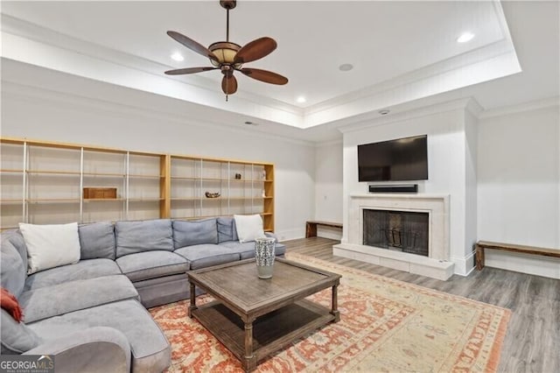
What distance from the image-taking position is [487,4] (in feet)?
8.21

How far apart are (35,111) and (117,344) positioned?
387 centimetres

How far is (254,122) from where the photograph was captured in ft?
17.1

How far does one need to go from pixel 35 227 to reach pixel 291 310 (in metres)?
2.82

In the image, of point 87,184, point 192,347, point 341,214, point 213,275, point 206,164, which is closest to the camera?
point 192,347

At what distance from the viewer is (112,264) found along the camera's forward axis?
290 centimetres

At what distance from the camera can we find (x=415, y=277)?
12.8 feet

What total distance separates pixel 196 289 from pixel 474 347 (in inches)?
110

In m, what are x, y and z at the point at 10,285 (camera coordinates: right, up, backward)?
(-1.89, -0.69, -1.88)

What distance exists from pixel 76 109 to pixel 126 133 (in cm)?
70

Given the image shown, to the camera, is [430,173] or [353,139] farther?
[353,139]

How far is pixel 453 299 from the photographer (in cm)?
314

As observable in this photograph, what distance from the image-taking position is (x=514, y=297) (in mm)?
3205

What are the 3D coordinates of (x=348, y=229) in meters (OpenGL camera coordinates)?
(1.42, -0.90, -5.54)

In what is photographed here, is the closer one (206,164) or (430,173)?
(430,173)

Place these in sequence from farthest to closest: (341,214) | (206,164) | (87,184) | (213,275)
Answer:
(341,214) > (206,164) > (87,184) > (213,275)

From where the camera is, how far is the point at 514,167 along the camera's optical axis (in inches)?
168

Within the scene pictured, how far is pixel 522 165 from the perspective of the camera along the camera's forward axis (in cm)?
421

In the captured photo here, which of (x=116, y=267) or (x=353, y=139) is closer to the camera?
(x=116, y=267)

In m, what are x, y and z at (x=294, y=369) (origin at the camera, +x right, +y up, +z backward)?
(0.10, -1.32, -1.93)

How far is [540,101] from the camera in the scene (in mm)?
4023

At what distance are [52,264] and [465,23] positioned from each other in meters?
4.91

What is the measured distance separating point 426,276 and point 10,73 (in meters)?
6.06
